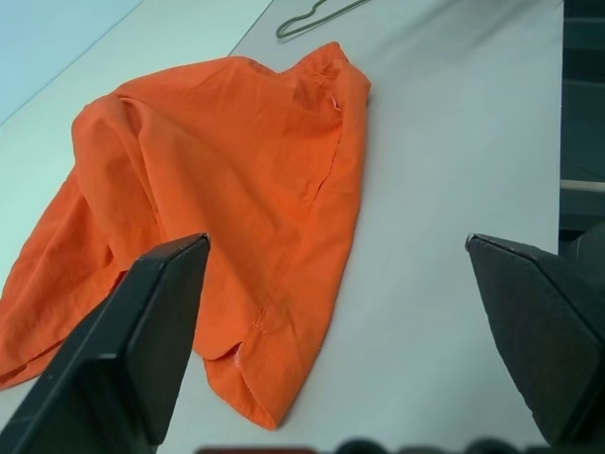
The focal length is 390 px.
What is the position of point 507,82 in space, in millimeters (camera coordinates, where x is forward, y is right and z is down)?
(307, 163, -115)

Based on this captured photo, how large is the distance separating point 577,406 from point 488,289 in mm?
33

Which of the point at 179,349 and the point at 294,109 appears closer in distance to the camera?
the point at 179,349

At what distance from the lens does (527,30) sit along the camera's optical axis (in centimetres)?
34.3

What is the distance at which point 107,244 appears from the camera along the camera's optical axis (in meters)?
0.299

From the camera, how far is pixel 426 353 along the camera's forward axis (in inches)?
7.79

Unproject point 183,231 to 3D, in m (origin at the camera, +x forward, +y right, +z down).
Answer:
(0.236, -0.073, 0.003)

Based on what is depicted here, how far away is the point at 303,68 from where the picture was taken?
15.12 inches

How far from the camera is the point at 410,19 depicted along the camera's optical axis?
0.418 m

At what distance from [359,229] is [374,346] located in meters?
0.082

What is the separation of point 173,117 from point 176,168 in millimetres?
78

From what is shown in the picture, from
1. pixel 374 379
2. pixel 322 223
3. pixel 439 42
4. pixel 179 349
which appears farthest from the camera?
pixel 439 42

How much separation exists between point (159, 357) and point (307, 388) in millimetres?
153

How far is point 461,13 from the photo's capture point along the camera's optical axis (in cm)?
39.4

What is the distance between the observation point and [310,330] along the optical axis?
8.46 inches

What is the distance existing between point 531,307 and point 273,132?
0.887 feet

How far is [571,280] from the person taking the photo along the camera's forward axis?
0.070 m

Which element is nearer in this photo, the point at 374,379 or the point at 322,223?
the point at 374,379

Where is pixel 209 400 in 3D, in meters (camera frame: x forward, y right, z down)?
(0.217, -0.053, 0.097)

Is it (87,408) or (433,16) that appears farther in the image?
(433,16)

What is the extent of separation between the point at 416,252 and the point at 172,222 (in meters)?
0.150

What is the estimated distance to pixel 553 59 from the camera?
0.308 m

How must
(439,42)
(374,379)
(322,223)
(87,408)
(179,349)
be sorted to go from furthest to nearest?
(439,42) > (322,223) > (374,379) > (179,349) > (87,408)
